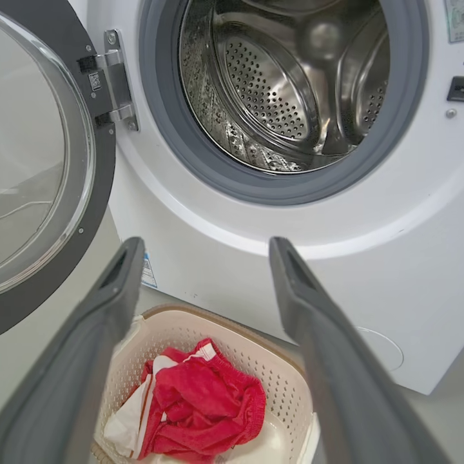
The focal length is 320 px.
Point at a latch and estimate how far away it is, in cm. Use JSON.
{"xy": [107, 62], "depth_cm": 43.7}
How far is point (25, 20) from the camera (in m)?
0.35
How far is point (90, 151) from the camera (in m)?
0.46
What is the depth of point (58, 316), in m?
0.74
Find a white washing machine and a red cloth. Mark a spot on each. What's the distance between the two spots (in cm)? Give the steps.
White washing machine: pixel (399, 120), depth ≈ 31.7 cm
Red cloth: pixel (211, 398), depth ≈ 46.5 cm
Offset in the image plane ≈ 40.4 cm
Depth offset = 46.5 - 31.7 = 14.8 cm
Total distance = √(offset in the image plane² + depth offset²) = √(40.4² + 14.8²) = 43.0 cm
